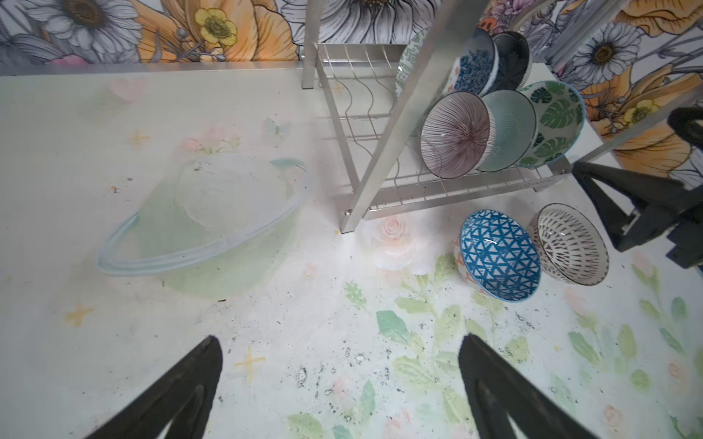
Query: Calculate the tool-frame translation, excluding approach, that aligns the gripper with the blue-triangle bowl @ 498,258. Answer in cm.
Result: 23.7cm to the right / 13.6cm down
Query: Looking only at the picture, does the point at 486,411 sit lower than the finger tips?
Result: Yes
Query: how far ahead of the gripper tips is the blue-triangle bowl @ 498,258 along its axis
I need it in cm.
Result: Roughly 23.5cm
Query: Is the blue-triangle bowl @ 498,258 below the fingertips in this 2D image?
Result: No
